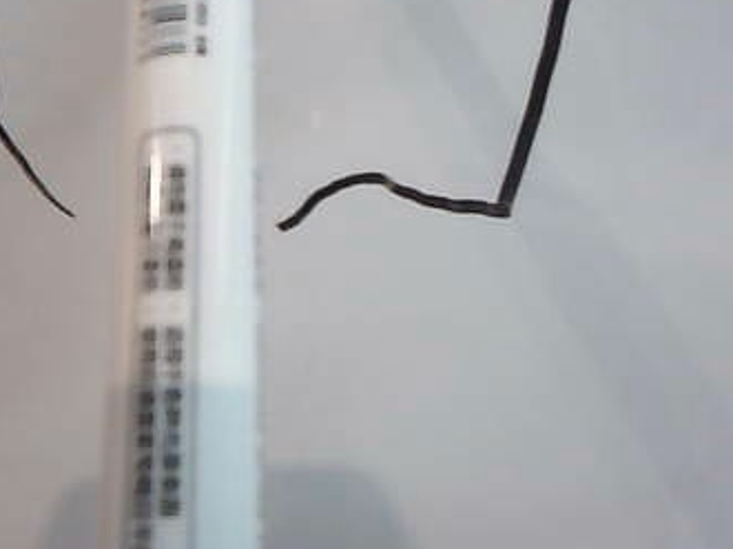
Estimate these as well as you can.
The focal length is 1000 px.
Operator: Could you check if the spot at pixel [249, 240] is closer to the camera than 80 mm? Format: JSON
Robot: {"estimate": false}
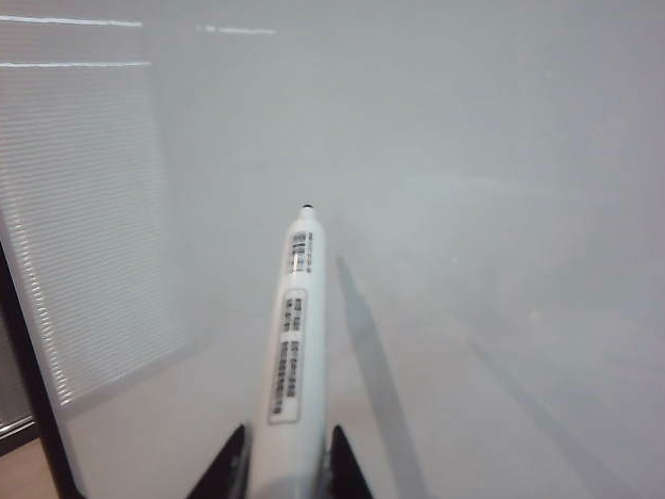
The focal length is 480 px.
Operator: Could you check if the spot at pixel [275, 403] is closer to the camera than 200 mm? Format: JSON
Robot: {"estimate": true}
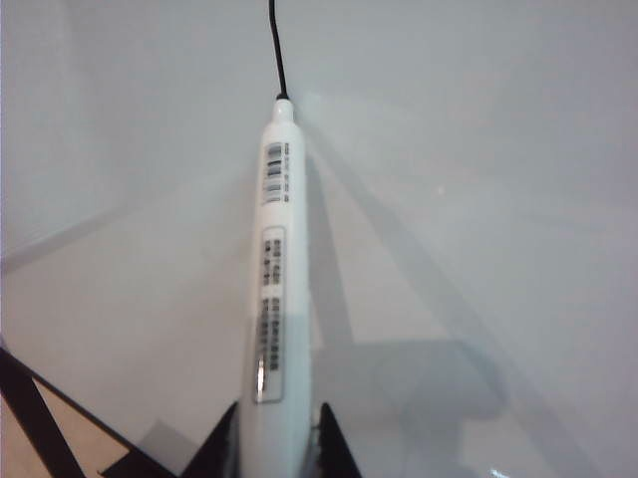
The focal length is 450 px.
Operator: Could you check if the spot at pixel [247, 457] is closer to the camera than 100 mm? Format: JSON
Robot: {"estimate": true}
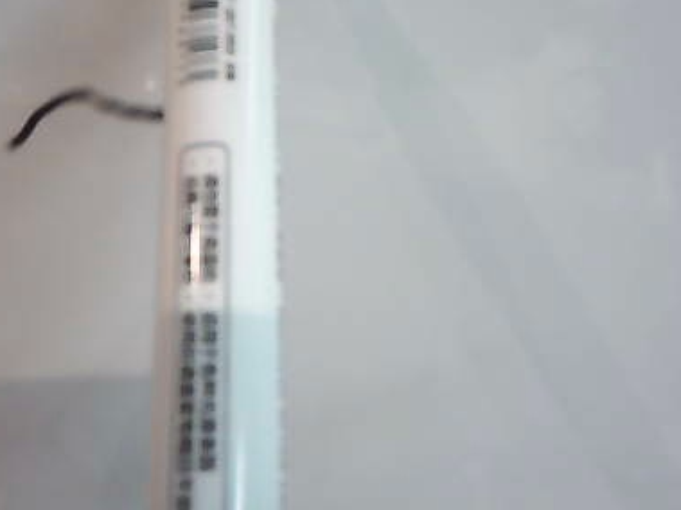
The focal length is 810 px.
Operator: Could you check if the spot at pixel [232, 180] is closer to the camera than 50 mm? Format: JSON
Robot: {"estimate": false}
